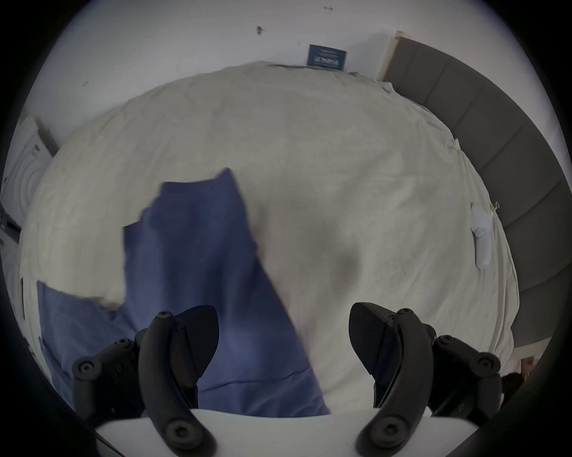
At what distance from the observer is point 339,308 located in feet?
0.440

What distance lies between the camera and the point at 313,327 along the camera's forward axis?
12.7 cm

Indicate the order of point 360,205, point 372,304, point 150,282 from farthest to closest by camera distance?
point 360,205 → point 150,282 → point 372,304

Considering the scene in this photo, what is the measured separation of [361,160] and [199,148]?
0.226 m

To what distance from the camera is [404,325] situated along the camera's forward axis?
0.189ft

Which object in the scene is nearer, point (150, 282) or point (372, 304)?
point (372, 304)

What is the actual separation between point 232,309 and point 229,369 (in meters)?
0.053

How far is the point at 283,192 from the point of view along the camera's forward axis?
17.5cm

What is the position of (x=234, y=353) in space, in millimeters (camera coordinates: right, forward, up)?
(-40, 104, -96)

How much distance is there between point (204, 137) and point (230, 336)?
0.841 ft

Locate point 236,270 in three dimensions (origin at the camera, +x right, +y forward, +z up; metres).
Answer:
(-0.039, 0.129, -0.034)

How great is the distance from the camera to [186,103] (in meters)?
0.274

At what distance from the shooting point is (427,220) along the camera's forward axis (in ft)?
0.582

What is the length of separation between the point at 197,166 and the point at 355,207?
0.642 ft

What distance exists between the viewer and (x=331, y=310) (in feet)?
0.437

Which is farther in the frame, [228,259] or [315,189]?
[315,189]

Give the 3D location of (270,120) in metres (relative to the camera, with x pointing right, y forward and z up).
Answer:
(-0.025, 0.235, 0.174)

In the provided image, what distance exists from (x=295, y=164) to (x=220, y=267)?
0.143 m

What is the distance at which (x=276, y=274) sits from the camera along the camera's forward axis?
141mm

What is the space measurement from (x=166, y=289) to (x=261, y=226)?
100 mm

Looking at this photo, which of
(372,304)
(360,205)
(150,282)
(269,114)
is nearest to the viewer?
(372,304)

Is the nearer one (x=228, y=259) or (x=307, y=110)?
(x=228, y=259)

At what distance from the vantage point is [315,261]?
0.148 m
